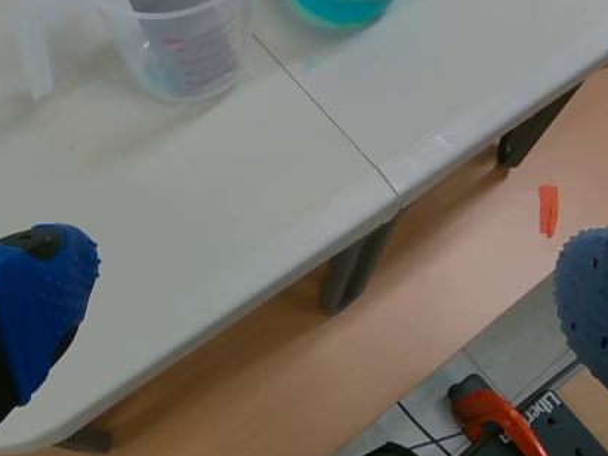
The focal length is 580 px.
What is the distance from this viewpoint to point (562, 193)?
61.7 centimetres

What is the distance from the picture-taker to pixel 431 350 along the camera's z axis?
0.53 m

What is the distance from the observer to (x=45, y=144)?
0.33 metres

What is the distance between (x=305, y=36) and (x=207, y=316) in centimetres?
19.6

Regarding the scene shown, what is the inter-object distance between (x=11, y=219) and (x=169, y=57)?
0.12 metres

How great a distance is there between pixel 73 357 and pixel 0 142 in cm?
13.7

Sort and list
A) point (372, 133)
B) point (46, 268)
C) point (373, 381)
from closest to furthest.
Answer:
1. point (46, 268)
2. point (372, 133)
3. point (373, 381)

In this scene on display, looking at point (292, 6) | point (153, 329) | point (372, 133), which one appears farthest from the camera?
point (292, 6)

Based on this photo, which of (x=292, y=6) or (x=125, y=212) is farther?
(x=292, y=6)

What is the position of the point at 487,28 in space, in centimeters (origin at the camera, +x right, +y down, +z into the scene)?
(12.2, -13.3, 39.5)

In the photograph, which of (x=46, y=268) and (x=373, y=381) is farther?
(x=373, y=381)

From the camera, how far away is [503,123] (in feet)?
1.21

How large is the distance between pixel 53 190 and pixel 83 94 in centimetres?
6.6

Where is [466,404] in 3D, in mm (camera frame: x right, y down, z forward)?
(143, 156, 518)

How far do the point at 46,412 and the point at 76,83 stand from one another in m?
0.19

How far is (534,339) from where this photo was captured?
137.4cm

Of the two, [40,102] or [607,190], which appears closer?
[40,102]

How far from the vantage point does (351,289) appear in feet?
1.61

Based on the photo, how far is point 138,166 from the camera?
12.86 inches

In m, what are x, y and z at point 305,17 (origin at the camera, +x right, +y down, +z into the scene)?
(0.001, -0.139, 0.385)

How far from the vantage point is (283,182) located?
0.33 meters

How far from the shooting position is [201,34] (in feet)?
1.03

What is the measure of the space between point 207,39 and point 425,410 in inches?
41.70
